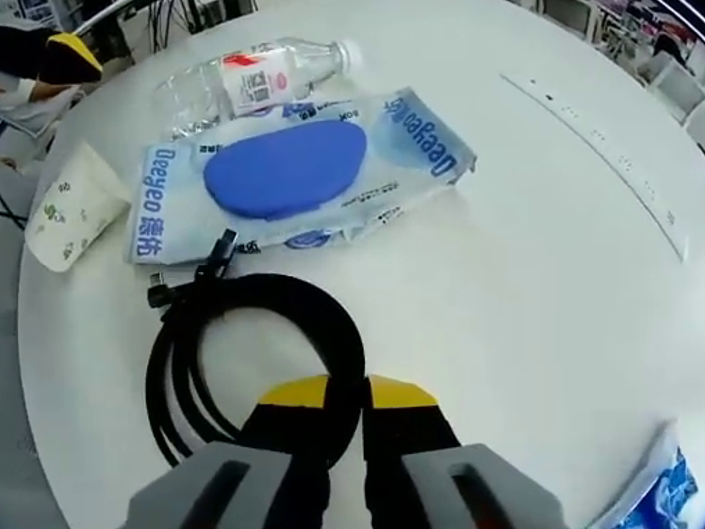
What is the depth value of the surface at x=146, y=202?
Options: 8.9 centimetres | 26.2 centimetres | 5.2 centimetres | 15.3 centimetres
15.3 centimetres
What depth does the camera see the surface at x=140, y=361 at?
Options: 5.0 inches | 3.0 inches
5.0 inches
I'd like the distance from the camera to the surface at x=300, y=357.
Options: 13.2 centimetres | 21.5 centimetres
13.2 centimetres
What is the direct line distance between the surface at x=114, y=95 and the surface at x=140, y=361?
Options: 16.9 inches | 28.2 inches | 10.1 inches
16.9 inches
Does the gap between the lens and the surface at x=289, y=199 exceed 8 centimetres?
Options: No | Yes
Yes
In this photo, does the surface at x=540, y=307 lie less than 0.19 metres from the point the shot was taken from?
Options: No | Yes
Yes
